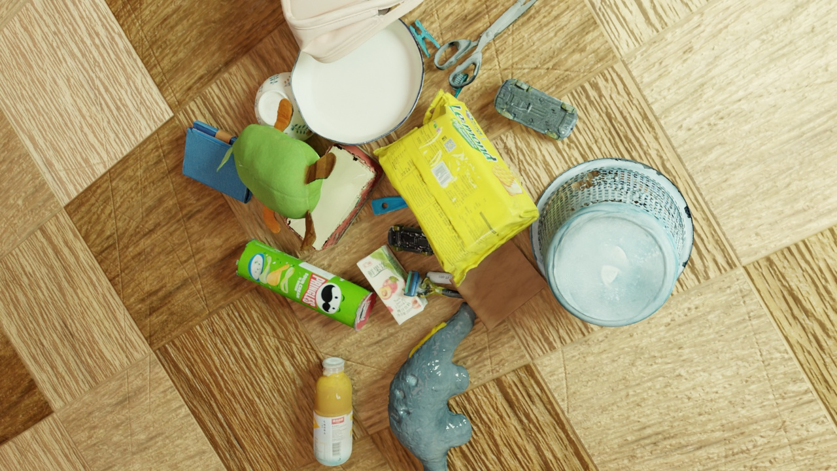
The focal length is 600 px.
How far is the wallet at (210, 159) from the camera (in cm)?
102.8
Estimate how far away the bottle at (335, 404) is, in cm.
104.9
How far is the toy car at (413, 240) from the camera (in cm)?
95.2
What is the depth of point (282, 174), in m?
0.860
